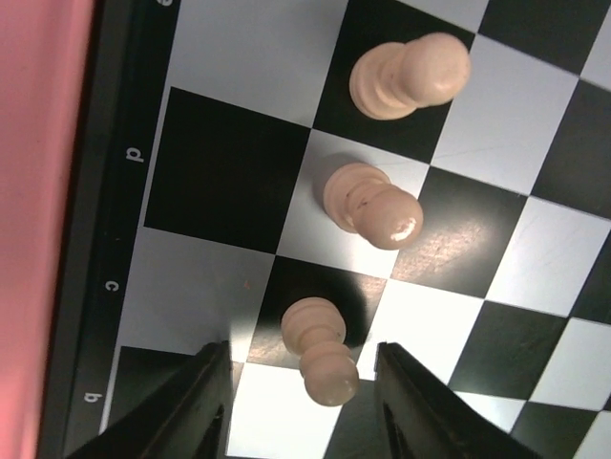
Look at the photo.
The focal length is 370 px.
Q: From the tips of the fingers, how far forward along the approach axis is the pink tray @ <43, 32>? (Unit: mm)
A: 20 millimeters.
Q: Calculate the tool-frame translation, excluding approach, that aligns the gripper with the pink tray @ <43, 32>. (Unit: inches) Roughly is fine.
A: 2 inches to the left / 3 inches up.
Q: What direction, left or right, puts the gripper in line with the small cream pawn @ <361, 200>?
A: Right.
